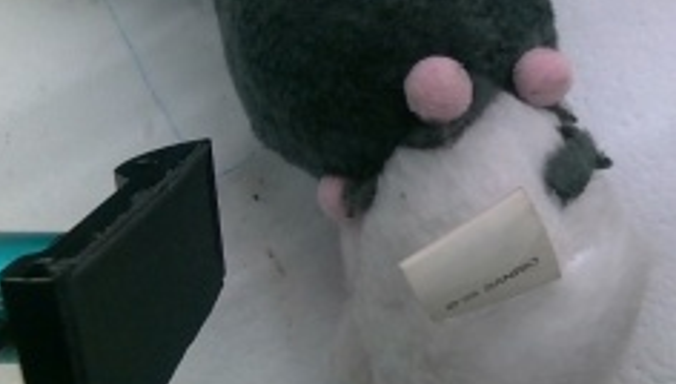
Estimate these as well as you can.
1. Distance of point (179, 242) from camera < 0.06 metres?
no
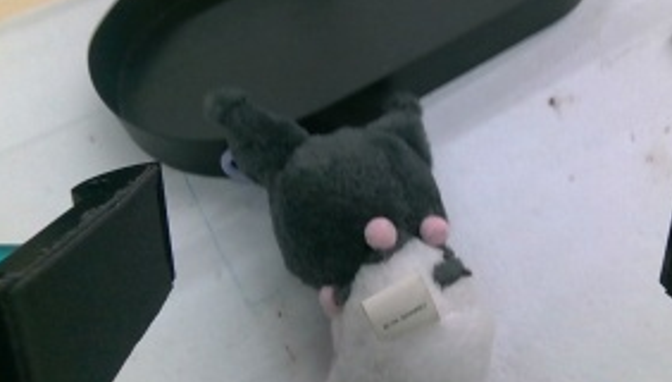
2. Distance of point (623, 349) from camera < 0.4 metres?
yes
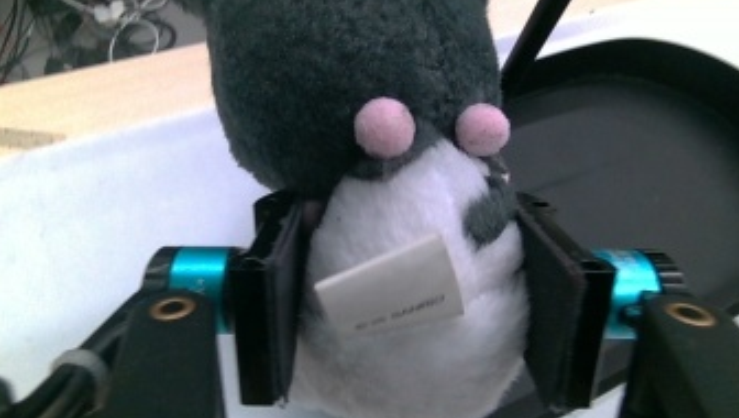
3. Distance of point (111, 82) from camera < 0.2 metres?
no
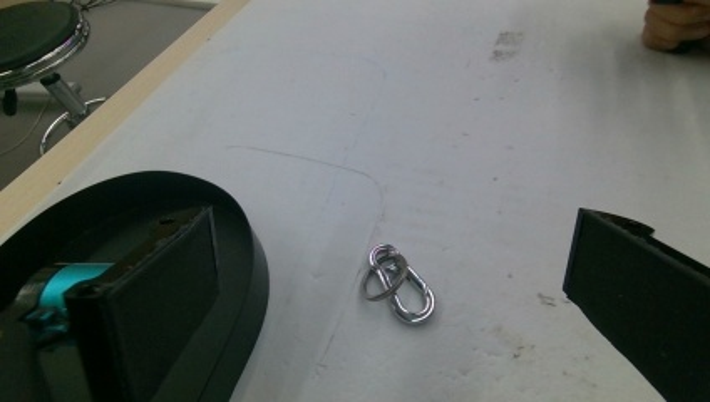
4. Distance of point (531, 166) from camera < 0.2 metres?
no
